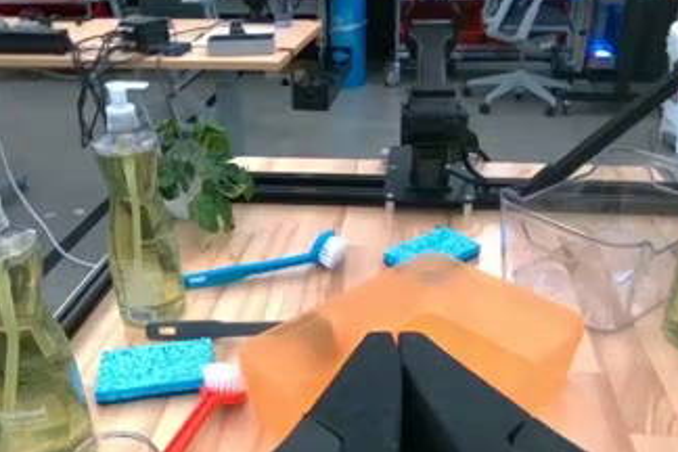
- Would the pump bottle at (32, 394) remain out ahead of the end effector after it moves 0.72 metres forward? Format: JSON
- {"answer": false}
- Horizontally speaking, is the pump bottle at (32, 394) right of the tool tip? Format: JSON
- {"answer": false}
